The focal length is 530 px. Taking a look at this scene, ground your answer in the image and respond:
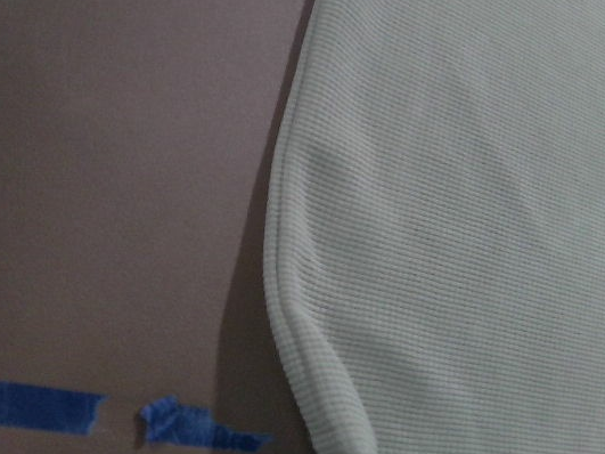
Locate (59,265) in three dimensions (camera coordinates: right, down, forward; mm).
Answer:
(-61, 10, 137)

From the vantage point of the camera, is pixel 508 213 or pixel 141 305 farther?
pixel 508 213

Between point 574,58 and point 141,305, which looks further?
point 574,58

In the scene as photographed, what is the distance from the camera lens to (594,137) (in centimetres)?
22.5

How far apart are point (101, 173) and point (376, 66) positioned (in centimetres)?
9.7

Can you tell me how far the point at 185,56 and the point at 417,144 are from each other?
0.273 feet

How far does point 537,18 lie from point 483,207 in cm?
9.0

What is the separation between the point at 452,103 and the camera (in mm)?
194

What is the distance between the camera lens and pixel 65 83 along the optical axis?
0.141 meters

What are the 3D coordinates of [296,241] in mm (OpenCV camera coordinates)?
(-2, 4, 161)

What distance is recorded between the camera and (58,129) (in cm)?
13.9

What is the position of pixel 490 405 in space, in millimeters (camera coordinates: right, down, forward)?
(66, 63, 186)

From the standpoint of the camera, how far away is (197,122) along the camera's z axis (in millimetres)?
155

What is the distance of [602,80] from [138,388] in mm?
226

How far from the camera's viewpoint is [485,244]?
193 millimetres

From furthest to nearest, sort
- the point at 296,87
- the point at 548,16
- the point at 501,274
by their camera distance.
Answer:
the point at 548,16 > the point at 501,274 > the point at 296,87

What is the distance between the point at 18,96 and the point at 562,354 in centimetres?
20.3

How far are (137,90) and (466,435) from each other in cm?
15.2

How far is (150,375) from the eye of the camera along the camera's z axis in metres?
0.143

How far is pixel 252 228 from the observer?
0.159 m

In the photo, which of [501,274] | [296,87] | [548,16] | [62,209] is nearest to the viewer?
[62,209]

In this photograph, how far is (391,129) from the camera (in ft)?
0.593

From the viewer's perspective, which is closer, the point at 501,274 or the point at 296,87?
the point at 296,87
